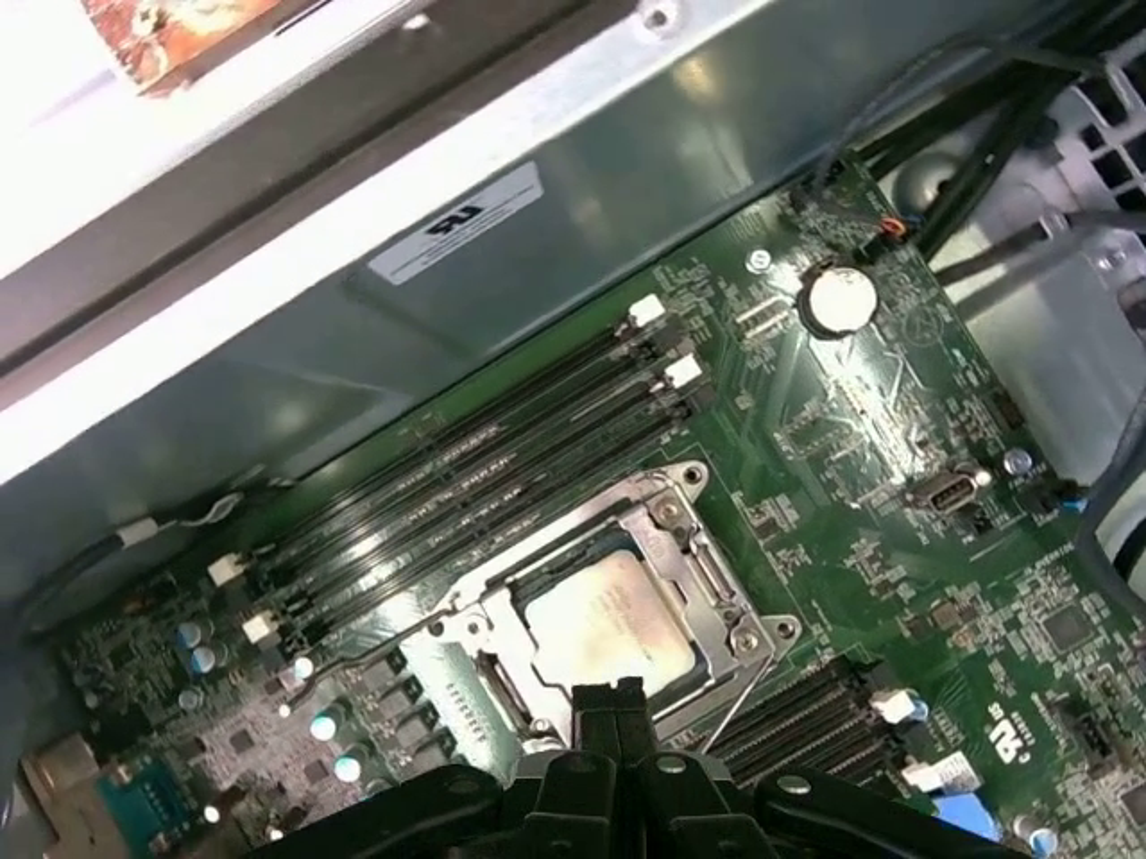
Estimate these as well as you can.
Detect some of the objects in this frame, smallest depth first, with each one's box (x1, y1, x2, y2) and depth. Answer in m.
1. black cable: [16, 533, 127, 634]; 0.171 m
2. black cable: [1076, 390, 1146, 623]; 0.174 m
3. black memory slot: [831, 743, 904, 786]; 0.213 m
4. black cable: [1065, 209, 1146, 234]; 0.213 m
5. metal CPU socket: [433, 462, 800, 743]; 0.214 m
6. black memory slot: [272, 363, 632, 587]; 0.219 m
7. black cable: [1112, 519, 1146, 582]; 0.219 m
8. green motherboard: [59, 166, 1146, 859]; 0.220 m
9. black cable: [935, 224, 1048, 288]; 0.231 m

